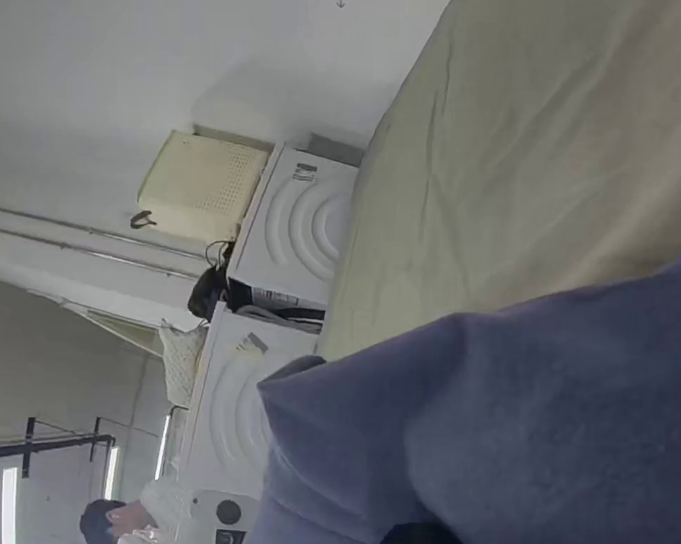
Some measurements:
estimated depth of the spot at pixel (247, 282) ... 49.7 in
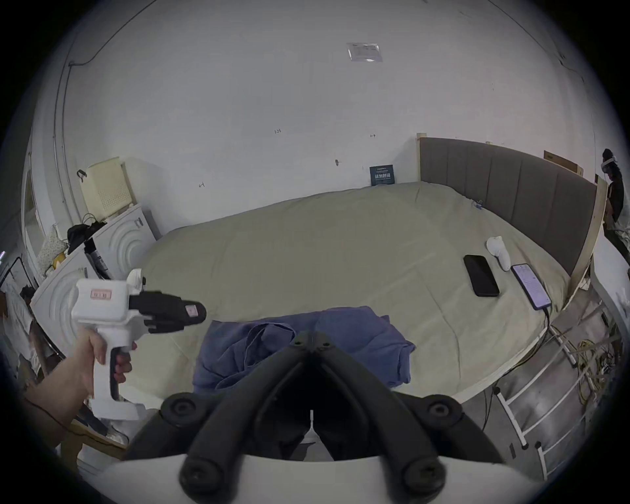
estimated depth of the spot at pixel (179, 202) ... 46.9 in
